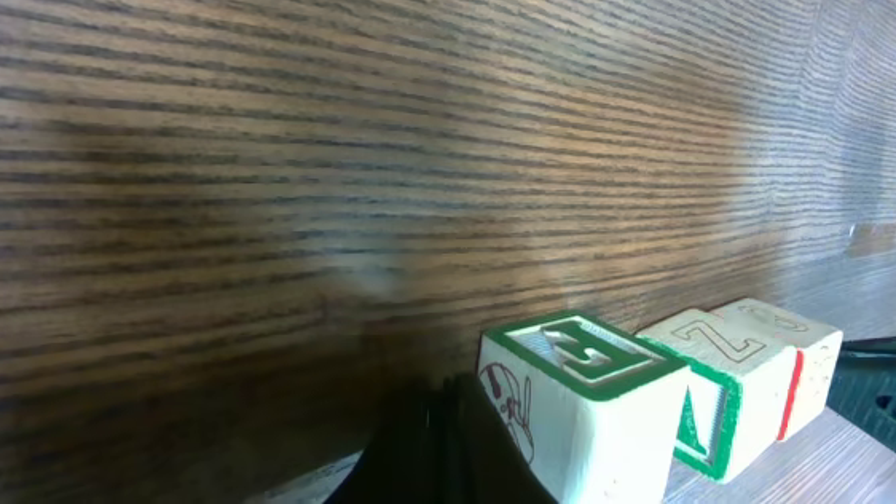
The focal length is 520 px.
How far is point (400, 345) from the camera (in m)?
0.092
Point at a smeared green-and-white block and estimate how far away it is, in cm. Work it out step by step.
Location: (738, 359)
Endpoints: (707, 313), (753, 460)
Apparent span = sqrt((753 - 707)**2 + (460 - 313)**2) = 154 px
Actual span ~ 3.9 cm
Distance = focal length * actual span / apparent span = 520 * 3.9 / 154 = 13.2 cm
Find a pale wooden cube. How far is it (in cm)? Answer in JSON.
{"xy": [817, 338], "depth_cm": 14.3}
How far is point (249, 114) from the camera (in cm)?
6.8
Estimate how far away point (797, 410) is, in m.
0.142
